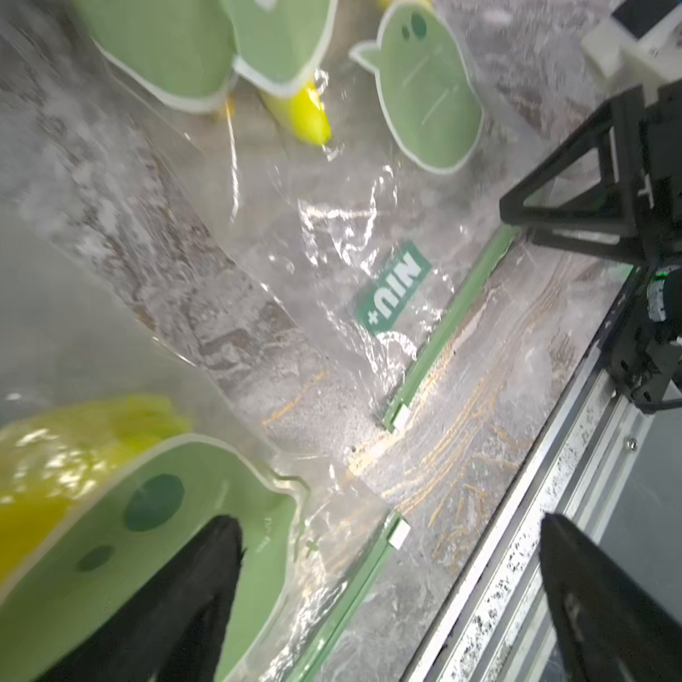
1. How much space is there between your fingertips and the green zip strip at (462, 302), in cm?
19.8 cm.
